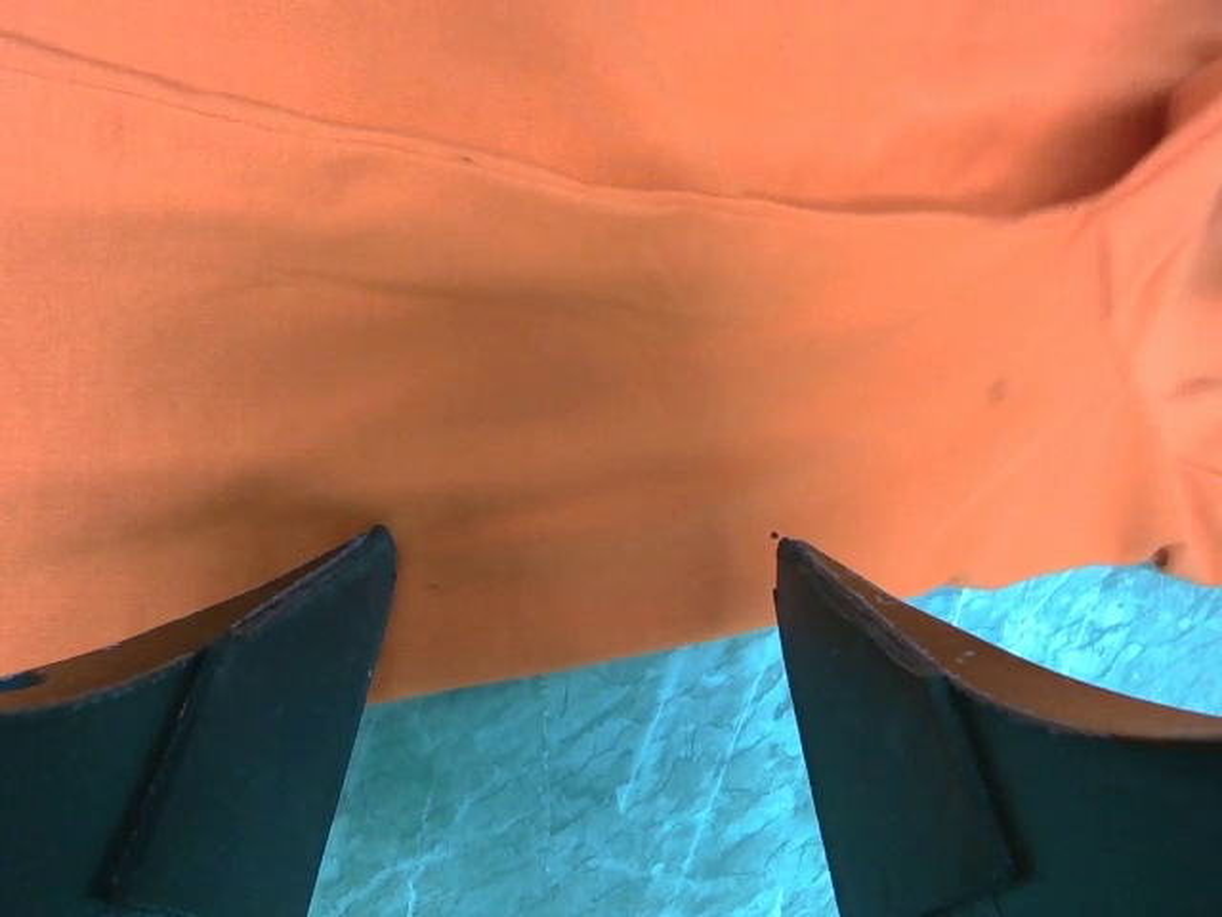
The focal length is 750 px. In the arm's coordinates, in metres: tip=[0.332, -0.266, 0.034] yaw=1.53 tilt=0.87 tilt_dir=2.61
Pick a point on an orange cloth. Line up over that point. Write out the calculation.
Orange cloth: pixel (592, 297)
Spot straight below the gripper: (535, 529)
Gap right in the picture ≈ 0.014 m
Gap up in the picture ≈ 0.052 m
Picture right, in the arm's axes = (cos(yaw), sin(yaw)) = (cos(1.53), sin(1.53)) = (0.041, 0.999)
Picture up, in the arm's axes = (-sin(yaw), cos(yaw)) = (-0.999, 0.041)
Move = gap right × picture right + gap up × picture up = 0.014 × (0.041, 0.999) + 0.052 × (-0.999, 0.041) = (-0.051, 0.016) m
Target = tip + move = (0.332, -0.266) + (-0.051, 0.016) = (0.281, -0.250) m
Distance to move = √((-0.051)² + 0.016²) = 0.053 m
Lined up before the move (within 0.02 m)? 0.053 ≥ 0.02, so no
